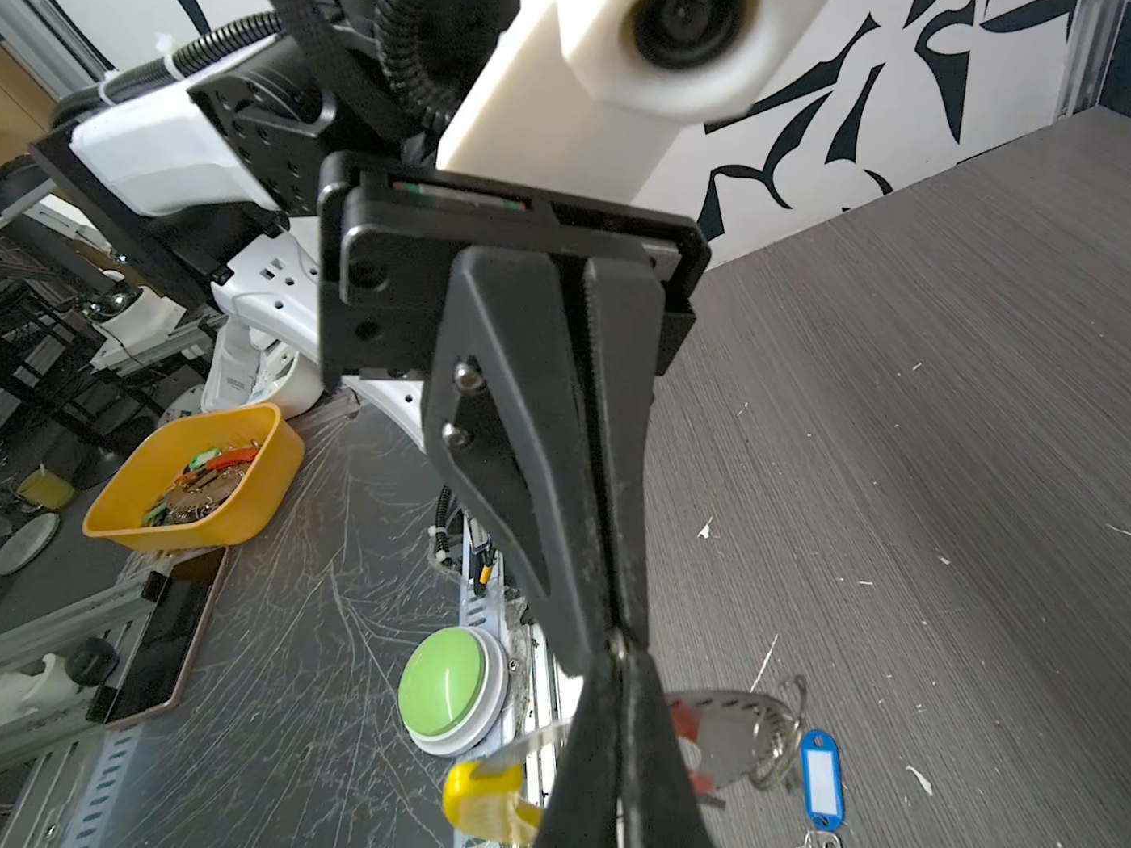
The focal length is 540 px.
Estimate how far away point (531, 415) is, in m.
0.106
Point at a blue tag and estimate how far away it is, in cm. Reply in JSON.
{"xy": [819, 749], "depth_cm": 34.6}
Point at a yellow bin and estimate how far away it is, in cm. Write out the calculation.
Location: (243, 426)
Edges: (95, 501), (299, 464)
Apparent size = √((299 − 95)² + (501 − 464)²) = 207 px
Physical size ≈ 26.1 cm
Depth = focal length × physical size ÷ apparent size = 540 × 26.1 ÷ 207 = 68.1 cm
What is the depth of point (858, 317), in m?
0.565
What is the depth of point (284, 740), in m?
0.465
